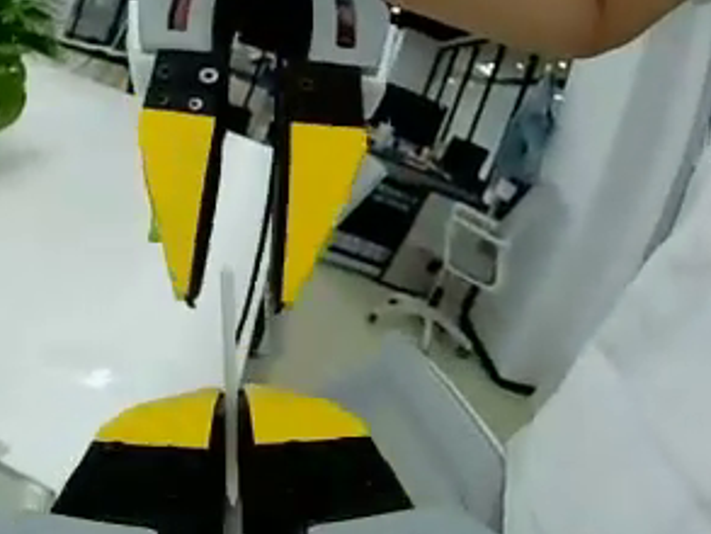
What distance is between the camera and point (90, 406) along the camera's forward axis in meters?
0.337

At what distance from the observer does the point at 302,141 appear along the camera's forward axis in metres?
0.127

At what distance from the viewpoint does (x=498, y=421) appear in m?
2.196

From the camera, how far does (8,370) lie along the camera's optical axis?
0.317m

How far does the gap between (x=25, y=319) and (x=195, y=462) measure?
1.288 feet

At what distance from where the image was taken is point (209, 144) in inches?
4.83

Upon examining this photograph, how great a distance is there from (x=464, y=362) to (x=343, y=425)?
268.8cm

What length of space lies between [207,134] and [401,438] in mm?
212

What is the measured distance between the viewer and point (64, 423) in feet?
1.010

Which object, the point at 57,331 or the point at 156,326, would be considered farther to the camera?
the point at 156,326

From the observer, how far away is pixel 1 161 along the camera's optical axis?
2.069 feet

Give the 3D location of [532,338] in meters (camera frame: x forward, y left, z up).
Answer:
(2.443, -0.891, -0.379)

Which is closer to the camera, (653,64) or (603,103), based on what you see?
(653,64)

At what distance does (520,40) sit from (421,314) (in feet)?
8.674

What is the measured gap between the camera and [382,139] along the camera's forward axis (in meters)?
3.381

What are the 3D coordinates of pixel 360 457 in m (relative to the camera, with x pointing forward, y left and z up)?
(0.087, -0.002, -0.034)

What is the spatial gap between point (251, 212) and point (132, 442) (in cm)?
90.8

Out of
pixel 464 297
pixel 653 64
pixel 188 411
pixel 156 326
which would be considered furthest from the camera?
pixel 464 297

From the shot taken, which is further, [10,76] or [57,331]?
[10,76]

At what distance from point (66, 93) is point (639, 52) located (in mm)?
2460

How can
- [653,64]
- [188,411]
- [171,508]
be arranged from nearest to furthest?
1. [171,508]
2. [188,411]
3. [653,64]

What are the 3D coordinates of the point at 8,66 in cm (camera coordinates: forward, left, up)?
(49.1, 42.6, 23.9)

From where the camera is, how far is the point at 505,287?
2750 millimetres
